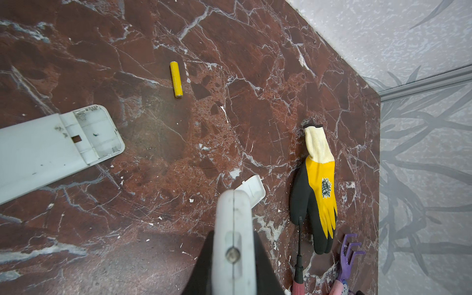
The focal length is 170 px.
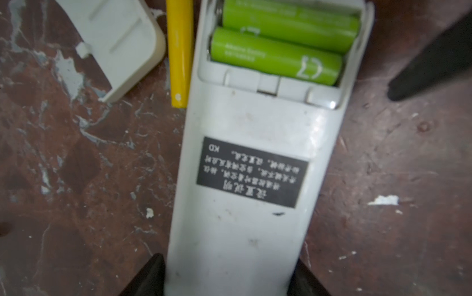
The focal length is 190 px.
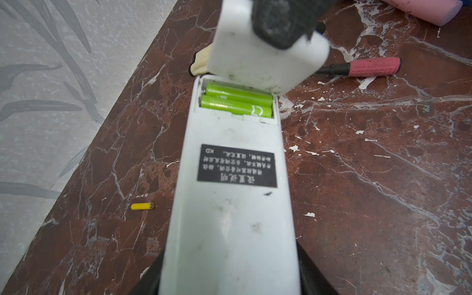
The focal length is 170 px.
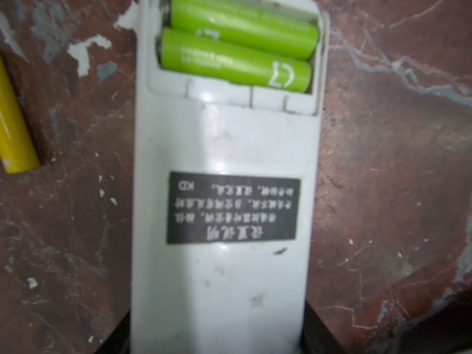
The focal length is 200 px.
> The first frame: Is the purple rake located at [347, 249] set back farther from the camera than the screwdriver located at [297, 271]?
Yes
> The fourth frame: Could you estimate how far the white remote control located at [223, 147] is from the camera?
About 5.3 cm.
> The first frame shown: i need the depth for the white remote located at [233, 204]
Roughly 7.2 cm.
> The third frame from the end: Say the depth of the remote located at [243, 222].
Roughly 7.2 cm.
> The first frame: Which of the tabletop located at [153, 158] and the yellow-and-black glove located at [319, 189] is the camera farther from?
The yellow-and-black glove is farther.
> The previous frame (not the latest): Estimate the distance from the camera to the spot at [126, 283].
It's roughly 25.5 cm from the lens.
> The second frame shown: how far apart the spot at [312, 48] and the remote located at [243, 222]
The distance is about 6.1 cm.
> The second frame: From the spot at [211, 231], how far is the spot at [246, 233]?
1.3 cm or so.
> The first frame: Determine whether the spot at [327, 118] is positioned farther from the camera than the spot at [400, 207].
No
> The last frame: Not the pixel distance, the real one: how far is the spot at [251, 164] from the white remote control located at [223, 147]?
Somewhere around 0.9 cm.
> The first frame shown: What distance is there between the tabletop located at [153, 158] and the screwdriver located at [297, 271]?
Looks like 31.6 cm.
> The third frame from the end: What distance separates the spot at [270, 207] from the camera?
I'd say 7.0 cm.
